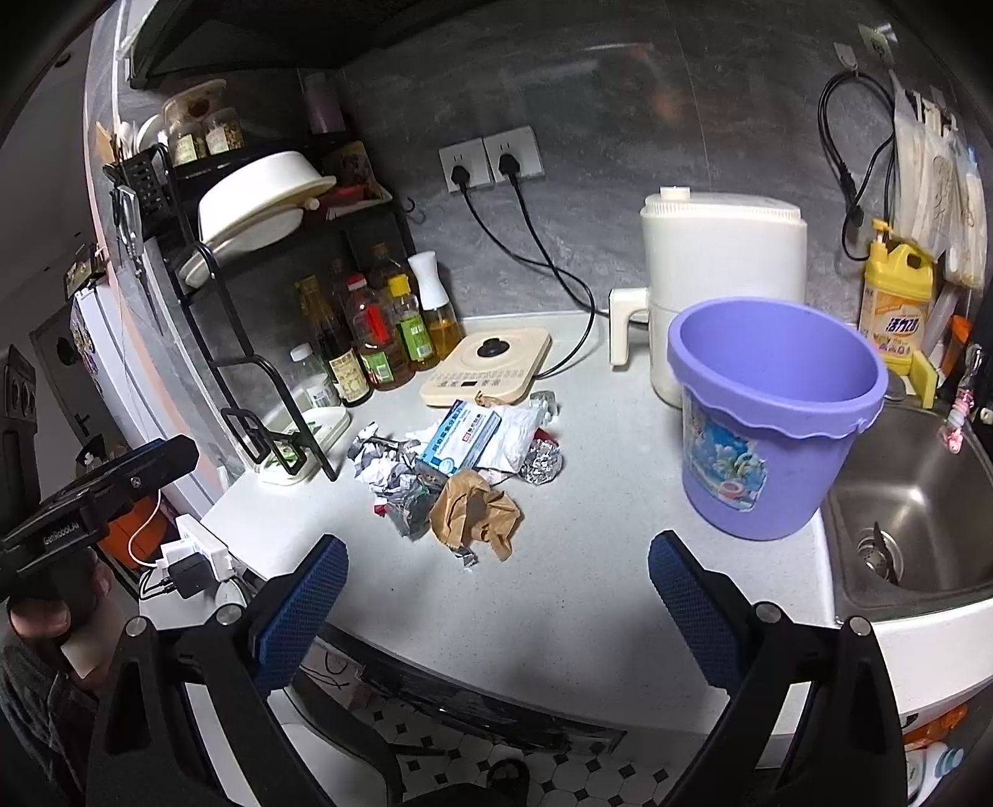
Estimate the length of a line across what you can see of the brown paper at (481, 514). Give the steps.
True size ≈ 8.0 cm
Edges: (435, 502), (516, 523)
Size in the image = √((516 − 435)² + (523 − 502)²) = 84 px
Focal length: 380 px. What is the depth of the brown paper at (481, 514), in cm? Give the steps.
Distance = focal length × true size / size in the image = 380 × 8.0 / 84 = 36.2 cm
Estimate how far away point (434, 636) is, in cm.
28.9
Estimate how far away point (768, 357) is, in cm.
31.2
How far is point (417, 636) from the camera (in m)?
0.292
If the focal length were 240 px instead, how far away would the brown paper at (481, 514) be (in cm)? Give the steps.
Distance = focal length × true size / size in the image = 240 × 8.0 / 84 = 22.9 cm
